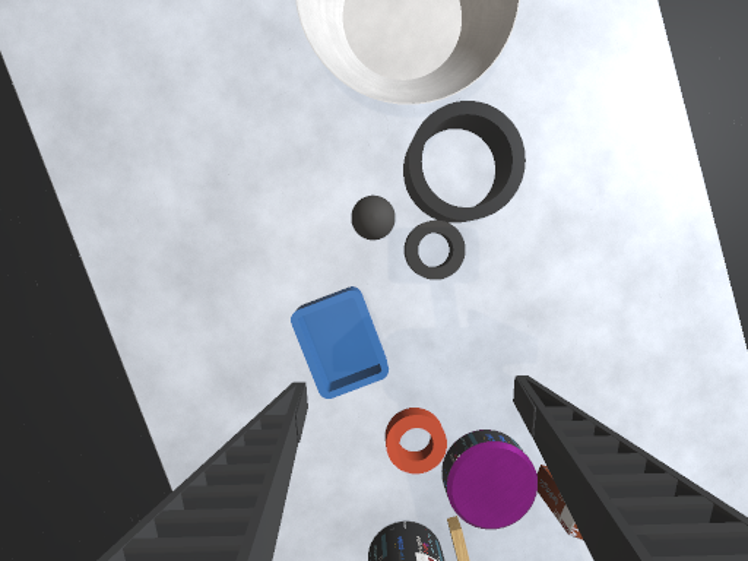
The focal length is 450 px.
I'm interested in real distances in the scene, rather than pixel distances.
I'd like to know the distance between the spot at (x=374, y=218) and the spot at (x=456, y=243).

~81 mm

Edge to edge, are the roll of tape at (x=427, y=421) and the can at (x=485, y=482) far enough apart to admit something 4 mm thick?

yes

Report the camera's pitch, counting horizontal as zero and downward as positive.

~85°

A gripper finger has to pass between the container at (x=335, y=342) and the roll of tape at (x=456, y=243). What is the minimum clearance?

~51 mm

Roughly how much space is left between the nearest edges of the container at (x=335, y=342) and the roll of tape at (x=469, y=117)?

~94 mm

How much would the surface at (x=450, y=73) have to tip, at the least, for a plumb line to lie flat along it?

~39°

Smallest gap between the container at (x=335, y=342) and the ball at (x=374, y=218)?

~46 mm

